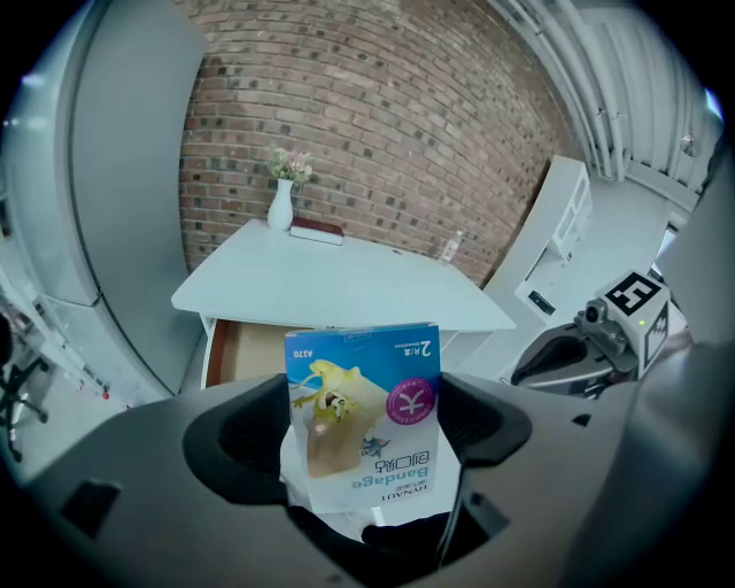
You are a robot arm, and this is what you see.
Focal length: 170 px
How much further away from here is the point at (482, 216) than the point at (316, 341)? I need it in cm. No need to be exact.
100 cm
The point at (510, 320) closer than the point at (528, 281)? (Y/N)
Y
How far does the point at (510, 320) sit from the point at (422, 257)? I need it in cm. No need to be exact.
63 cm
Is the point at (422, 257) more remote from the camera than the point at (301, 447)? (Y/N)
Y
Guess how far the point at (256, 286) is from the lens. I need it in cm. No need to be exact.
39 cm
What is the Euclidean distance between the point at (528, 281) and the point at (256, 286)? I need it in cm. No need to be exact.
255 cm
